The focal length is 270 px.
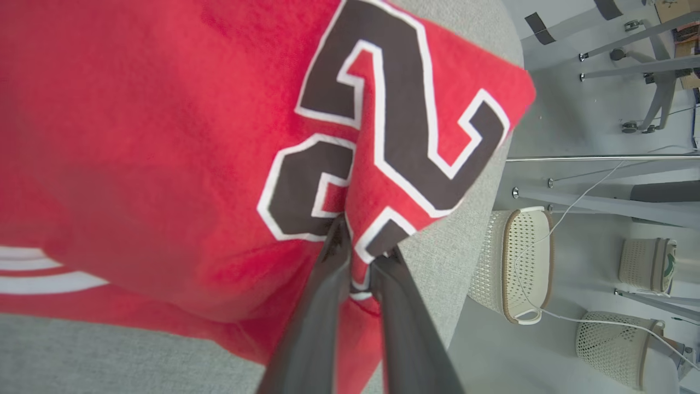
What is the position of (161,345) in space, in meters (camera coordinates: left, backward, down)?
(0.098, -0.137, 0.078)

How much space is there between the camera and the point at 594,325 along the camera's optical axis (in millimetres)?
1307

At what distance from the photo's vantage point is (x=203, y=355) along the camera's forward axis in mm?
147

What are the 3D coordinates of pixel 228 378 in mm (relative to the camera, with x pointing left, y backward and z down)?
(70, -156, 108)

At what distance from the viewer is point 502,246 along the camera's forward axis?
86.9 cm

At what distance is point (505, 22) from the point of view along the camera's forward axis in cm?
27.3

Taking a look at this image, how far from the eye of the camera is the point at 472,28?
0.24 metres

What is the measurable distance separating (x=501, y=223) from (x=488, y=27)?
75.7 centimetres

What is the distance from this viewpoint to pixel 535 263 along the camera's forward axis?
2.830ft

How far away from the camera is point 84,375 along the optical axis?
12.4 centimetres

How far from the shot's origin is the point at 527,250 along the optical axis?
861mm

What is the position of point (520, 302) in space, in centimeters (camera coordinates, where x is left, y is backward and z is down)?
(-57.2, -87.3, 35.4)

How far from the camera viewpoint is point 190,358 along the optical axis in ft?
0.47
